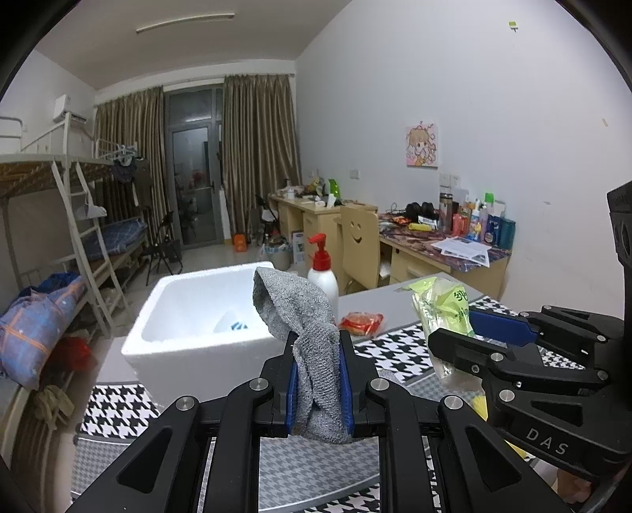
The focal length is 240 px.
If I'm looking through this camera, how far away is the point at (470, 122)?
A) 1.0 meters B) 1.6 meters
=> A
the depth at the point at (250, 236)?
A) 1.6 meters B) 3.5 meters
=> B
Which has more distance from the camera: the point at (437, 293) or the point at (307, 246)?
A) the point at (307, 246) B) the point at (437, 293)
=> A
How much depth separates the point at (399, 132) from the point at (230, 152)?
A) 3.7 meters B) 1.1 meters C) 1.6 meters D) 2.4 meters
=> C
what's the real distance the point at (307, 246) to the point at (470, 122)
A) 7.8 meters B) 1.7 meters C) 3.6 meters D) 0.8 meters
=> B
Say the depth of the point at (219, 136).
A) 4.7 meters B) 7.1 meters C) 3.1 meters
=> C
